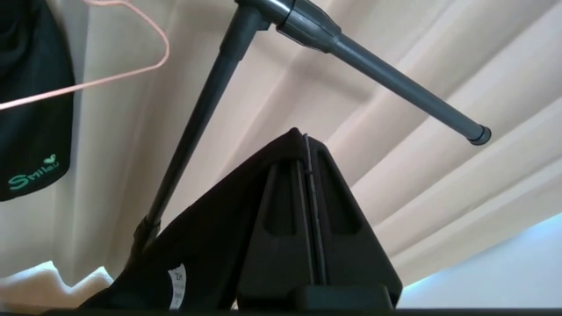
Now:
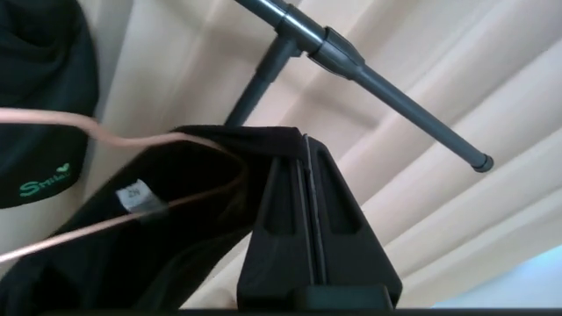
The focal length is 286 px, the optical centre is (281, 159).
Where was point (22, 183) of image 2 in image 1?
[10, 177]
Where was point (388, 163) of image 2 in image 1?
[384, 137]
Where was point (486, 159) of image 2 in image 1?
[484, 131]
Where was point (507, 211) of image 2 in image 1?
[509, 180]
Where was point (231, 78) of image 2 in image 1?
[210, 56]
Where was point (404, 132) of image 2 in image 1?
[398, 105]
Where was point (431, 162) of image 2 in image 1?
[429, 134]
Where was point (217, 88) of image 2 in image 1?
[197, 67]
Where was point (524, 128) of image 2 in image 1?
[529, 93]
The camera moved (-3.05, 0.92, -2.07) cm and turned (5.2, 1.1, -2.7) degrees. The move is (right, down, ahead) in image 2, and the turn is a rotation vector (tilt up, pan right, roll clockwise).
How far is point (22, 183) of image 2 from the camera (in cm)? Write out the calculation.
In image 1: (10, 177)
Lens distortion: too large to triangulate
Estimated depth ≈ 51.8 cm
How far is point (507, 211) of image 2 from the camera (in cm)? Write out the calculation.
In image 1: (509, 180)
Lens distortion: small
Without the rotation = (509, 180) rotated by (-5.2, -1.1, 2.7) degrees = (501, 216)
Disparity in x = 501 - 507 = -6 px, too small to triangulate
Estimated depth ≈ 74.5 cm
